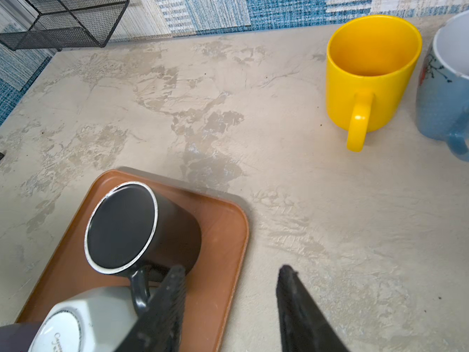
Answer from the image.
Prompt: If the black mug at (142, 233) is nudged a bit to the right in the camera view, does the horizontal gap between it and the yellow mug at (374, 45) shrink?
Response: Yes.

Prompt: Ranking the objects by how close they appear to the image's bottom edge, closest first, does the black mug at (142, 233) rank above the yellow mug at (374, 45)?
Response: Yes.

